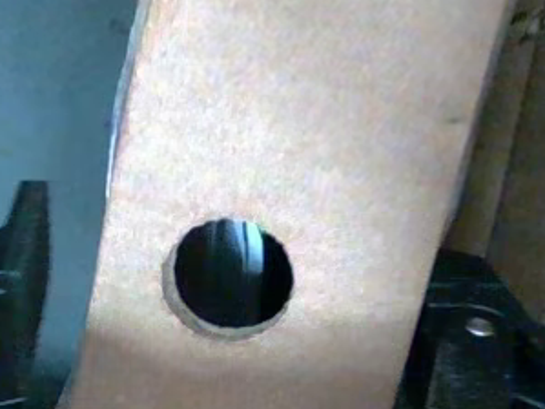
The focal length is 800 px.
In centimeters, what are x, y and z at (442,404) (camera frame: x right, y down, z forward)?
(2.1, 2.5, 10.4)

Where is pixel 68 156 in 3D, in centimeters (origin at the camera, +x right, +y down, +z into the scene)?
(-7.4, -1.7, 27.8)

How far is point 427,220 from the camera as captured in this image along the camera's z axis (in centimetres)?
12.0

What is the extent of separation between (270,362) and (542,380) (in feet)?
0.123

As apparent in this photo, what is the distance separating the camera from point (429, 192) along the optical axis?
0.119m

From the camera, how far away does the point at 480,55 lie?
0.117m

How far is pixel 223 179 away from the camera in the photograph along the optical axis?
0.379 ft

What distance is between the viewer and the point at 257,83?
0.114m

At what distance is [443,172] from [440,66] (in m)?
0.015

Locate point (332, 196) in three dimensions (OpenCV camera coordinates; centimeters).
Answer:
(0.8, -0.1, 11.8)

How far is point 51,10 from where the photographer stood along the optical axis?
26.6 centimetres

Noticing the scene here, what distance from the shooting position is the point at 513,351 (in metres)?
0.118

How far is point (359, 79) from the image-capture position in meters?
0.116

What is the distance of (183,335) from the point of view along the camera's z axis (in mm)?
118

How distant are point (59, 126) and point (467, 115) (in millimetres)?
189
